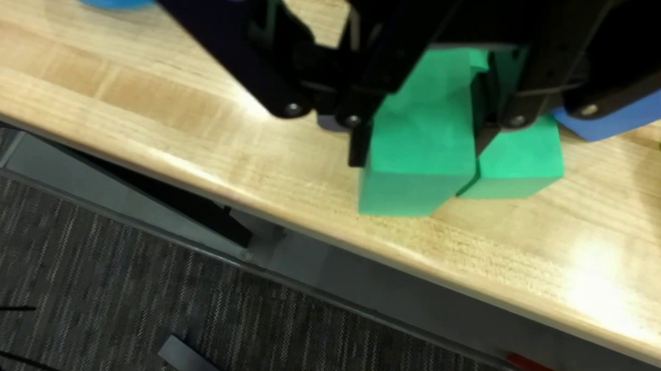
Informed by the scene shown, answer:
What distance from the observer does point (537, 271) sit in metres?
0.215

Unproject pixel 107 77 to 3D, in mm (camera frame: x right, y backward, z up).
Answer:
(-137, -242, 66)

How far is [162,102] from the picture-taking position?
23.9cm

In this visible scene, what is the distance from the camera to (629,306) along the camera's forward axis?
211 mm

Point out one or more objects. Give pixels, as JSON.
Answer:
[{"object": "smaller green block", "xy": [531, 151]}]

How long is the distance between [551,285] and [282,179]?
0.519ft

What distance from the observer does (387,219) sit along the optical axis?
0.727ft

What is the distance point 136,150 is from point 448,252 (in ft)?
0.618

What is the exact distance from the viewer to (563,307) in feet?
0.691

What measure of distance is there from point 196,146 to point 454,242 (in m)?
0.158

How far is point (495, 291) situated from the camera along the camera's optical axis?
0.214 meters

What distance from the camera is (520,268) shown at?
0.216 m

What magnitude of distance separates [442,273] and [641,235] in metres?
0.113

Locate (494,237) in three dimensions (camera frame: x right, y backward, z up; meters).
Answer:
(0.091, -0.220, -0.029)

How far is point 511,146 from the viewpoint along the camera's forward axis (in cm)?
18.9
